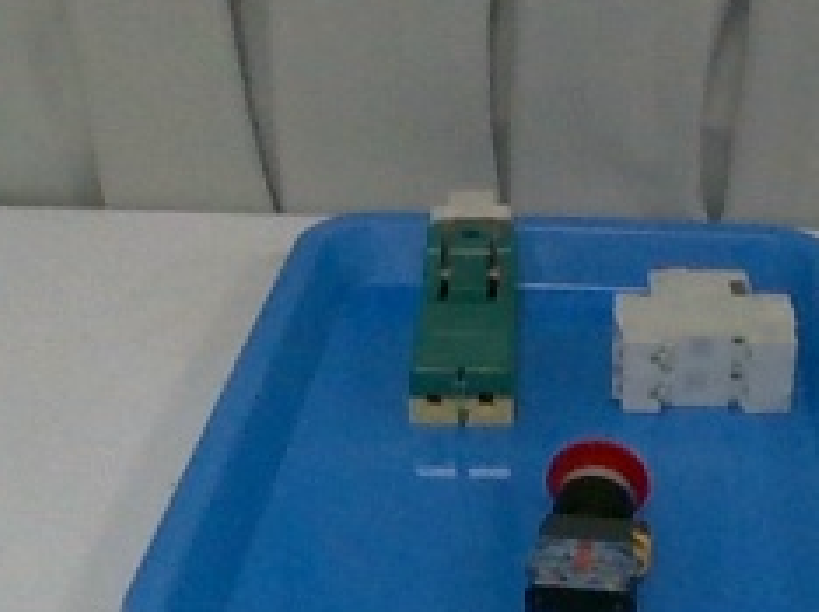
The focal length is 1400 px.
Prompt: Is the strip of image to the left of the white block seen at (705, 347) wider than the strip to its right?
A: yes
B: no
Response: A

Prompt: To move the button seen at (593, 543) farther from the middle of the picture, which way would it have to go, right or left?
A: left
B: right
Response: B

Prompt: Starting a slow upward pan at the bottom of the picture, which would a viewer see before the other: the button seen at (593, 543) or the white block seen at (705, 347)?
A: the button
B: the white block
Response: A

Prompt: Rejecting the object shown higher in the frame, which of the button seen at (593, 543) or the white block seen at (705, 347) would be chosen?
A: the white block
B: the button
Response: B

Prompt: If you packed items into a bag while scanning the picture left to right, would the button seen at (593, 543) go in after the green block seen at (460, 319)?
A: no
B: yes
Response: B

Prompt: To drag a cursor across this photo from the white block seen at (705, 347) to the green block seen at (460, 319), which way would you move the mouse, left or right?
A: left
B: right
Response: A

